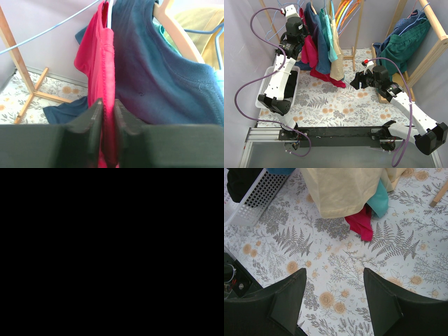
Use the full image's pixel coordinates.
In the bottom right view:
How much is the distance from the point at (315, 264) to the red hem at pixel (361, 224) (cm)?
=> 17.3 cm
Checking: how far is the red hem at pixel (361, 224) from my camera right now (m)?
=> 0.354 m
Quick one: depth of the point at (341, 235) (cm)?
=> 39.5 cm
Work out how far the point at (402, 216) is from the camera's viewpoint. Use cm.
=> 35.2 cm
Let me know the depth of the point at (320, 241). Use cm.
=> 41.2 cm
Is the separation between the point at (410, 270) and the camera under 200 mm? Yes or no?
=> no
